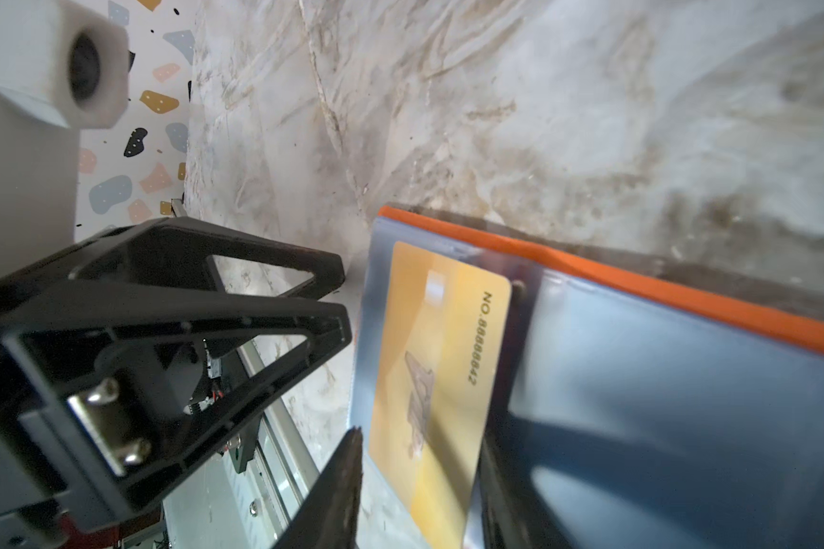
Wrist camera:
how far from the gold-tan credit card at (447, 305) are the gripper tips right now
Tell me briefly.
About 3.9 cm.
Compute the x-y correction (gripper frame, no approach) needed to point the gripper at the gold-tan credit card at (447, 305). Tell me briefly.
Shift 0.9 cm right and 3.3 cm up.
